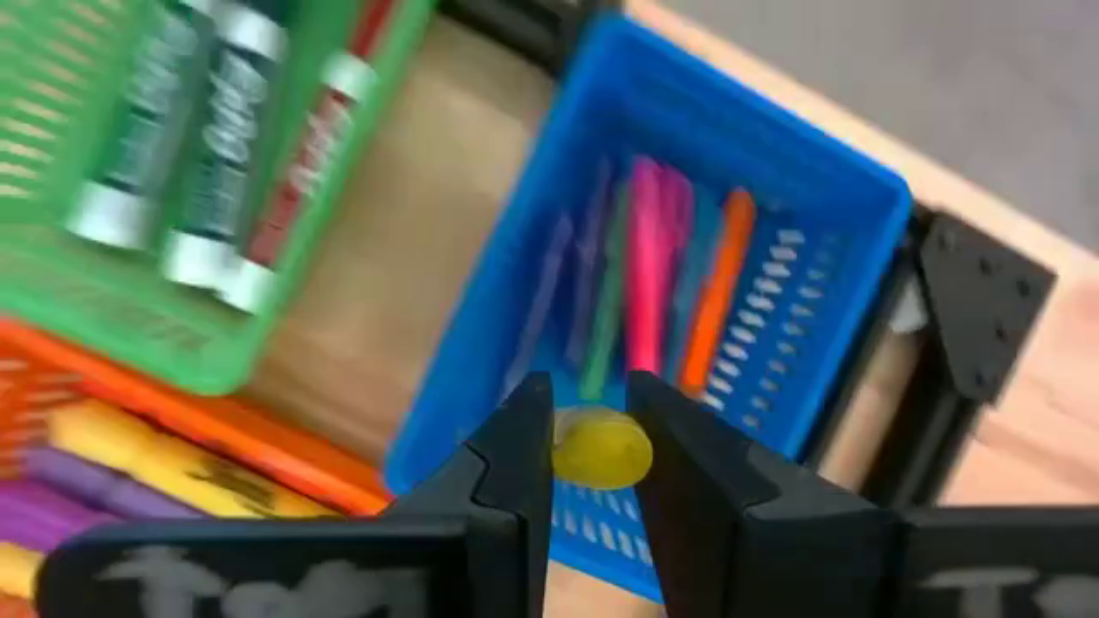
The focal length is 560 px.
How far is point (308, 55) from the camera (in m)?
0.197
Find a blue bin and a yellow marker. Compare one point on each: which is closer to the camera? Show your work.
Blue bin: at (689, 309), depth: about 21.5 cm
Yellow marker: at (600, 448), depth: about 8.5 cm
Depths: 8.5 < 21.5
Closer: yellow marker
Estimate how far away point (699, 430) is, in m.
0.080
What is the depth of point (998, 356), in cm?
22.3
